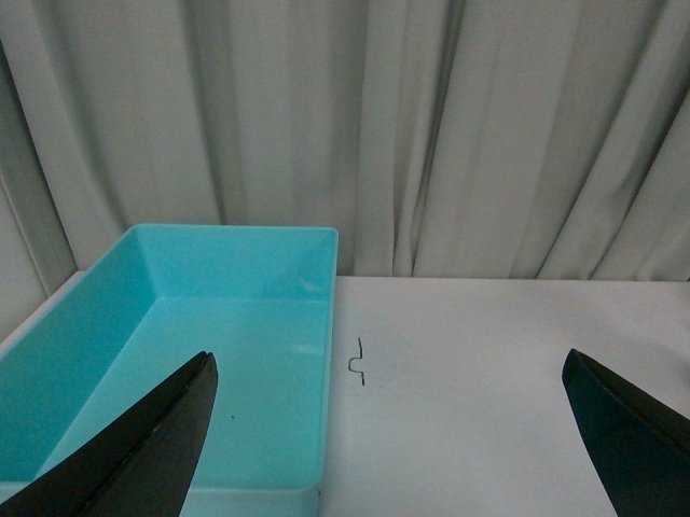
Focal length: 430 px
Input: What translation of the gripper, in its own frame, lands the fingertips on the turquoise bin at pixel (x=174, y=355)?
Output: 0.193 m left, 0.248 m down, 0.275 m forward.
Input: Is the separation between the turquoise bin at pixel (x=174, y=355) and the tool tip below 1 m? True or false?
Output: True.
